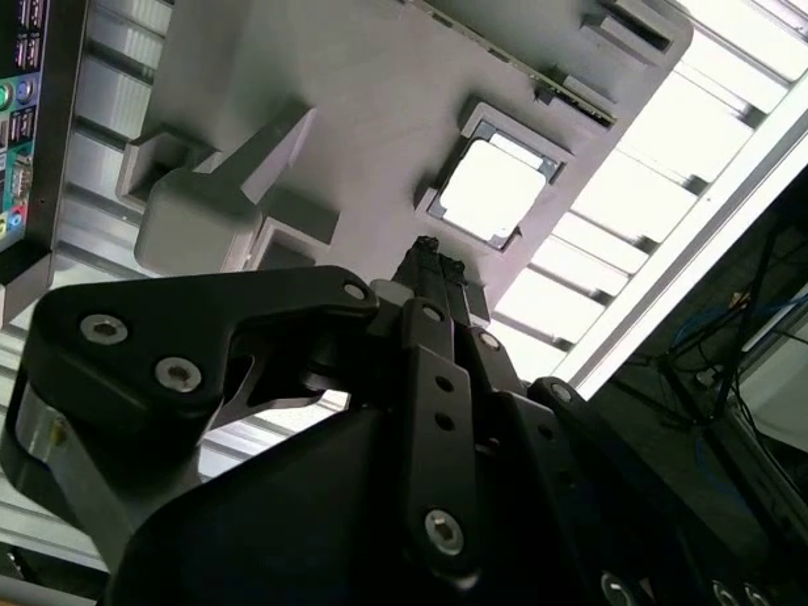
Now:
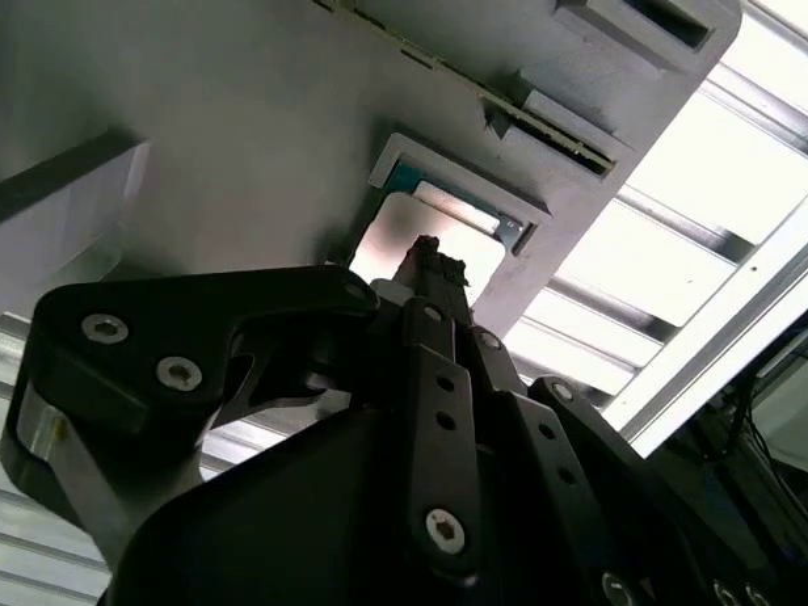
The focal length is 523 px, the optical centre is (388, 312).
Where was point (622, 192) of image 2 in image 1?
[620, 144]
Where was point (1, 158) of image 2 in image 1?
[215, 117]
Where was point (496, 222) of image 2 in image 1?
[540, 161]
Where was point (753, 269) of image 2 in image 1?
[708, 200]
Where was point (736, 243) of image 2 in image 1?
[697, 182]
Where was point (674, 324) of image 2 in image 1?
[656, 241]
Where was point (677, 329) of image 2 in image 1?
[658, 245]
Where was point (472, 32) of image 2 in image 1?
[530, 40]
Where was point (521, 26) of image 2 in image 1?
[560, 37]
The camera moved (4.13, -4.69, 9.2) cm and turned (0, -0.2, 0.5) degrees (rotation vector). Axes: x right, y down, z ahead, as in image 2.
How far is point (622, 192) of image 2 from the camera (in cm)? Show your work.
Match in image 1: (620, 144)
Lens distortion: small
Without the rotation = (620, 144) rotated by (0, 0.2, -0.5) degrees = (621, 142)
Disparity in y = 142 - 192 = -50 px
Pixels from centre = 142 - 312 = -170 px
Depth = (focal length × move down - pixels from centre × move ahead) / disparity = (523 × (-4.69) - (-170) × 9.2) / (-50) = (-2452.87 - (-1564)) / (-50) = -888.87 / (-50) = 17.8 cm
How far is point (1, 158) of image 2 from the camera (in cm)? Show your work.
Match in image 1: (215, 117)
Lens distortion: small
Without the rotation = (215, 117) rotated by (0, 0.2, -0.5) degrees = (215, 119)
Disparity in x = 215 - 1 = 214 px
Pixels from centre = 215 - 388 = -173 px
Depth = (focal length × move right - pixels from centre × move ahead) / disparity = (523 × 4.13 - (-173) × 9.2) / 214 = (2159.99 - (-1591.6)) / 214 = 3751.59 / 214 = 17.5 cm
